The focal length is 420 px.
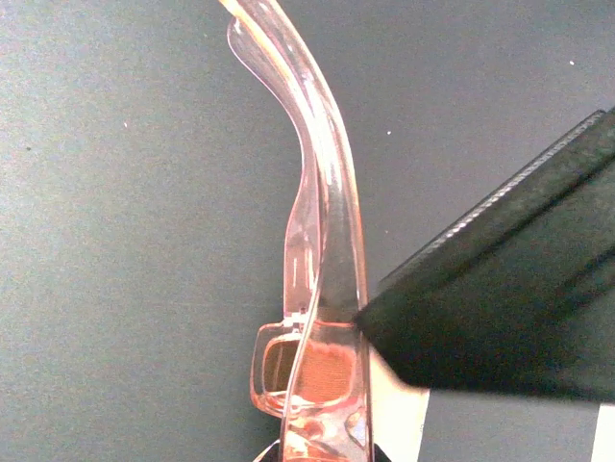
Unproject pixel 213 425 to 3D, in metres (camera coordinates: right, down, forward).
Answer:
(-0.064, 0.134, 0.286)

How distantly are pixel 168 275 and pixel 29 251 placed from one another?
7.7cm

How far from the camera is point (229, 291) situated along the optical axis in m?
0.289

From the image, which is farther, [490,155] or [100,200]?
[490,155]

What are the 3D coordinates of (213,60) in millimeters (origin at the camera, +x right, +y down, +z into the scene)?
(-62, -114, 280)

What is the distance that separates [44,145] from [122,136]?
1.63 inches

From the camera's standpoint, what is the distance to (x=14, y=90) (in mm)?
230

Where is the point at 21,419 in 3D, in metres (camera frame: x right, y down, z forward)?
(-0.160, 0.105, 0.235)

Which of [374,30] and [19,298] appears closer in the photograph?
[19,298]

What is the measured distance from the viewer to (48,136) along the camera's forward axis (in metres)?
0.237

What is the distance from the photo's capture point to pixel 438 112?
376mm

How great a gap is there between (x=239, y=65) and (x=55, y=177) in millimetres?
137

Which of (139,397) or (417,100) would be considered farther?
(417,100)

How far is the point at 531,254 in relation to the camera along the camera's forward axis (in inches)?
2.10

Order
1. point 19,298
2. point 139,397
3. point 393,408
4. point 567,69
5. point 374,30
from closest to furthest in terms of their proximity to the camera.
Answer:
point 19,298 → point 139,397 → point 393,408 → point 374,30 → point 567,69

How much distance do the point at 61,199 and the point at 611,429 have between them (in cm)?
64.8

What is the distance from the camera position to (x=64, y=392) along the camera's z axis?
24.4 centimetres

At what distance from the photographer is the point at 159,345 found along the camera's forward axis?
0.269 meters

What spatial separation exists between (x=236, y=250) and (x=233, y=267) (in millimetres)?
12

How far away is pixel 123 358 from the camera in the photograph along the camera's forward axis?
259 millimetres

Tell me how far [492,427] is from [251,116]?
38.8 cm

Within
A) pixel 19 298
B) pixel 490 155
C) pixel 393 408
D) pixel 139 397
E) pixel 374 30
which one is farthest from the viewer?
pixel 490 155

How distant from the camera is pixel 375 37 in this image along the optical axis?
0.341m
